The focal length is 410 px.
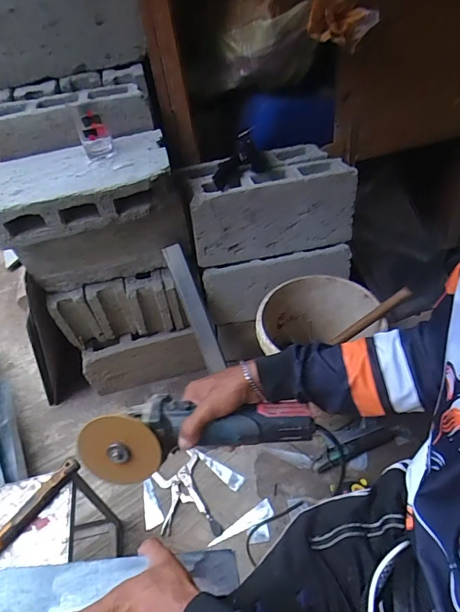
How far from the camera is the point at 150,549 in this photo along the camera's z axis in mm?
483

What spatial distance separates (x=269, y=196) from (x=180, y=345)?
51.4 cm

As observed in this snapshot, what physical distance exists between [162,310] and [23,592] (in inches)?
28.80

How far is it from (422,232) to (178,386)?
1041mm

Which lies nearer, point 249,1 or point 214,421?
point 214,421

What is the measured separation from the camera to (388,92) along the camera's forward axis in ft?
3.61

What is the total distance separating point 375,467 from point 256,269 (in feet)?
1.95

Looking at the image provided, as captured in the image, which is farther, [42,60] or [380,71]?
[380,71]

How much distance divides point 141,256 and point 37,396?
0.63 meters

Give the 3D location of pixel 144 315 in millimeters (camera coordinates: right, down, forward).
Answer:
(-234, 27, 1112)

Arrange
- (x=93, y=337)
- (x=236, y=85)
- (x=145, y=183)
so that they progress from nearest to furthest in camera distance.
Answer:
(x=145, y=183), (x=236, y=85), (x=93, y=337)

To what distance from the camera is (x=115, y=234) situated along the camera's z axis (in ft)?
3.23

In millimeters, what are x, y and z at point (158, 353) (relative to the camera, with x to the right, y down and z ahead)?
(-212, 143, 1211)

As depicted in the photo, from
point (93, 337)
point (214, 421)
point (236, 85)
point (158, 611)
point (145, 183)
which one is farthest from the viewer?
point (93, 337)

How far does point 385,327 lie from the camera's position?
3.086ft

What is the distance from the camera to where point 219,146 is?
1.49m

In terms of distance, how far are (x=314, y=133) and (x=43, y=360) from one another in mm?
1006

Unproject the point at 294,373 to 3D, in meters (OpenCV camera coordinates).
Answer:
(0.079, 0.082, 0.493)

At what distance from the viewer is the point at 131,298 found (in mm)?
1052

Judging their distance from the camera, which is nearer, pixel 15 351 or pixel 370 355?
pixel 370 355

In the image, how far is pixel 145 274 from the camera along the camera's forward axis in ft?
3.53

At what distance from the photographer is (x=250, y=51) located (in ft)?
3.14

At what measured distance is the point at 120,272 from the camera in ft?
3.48
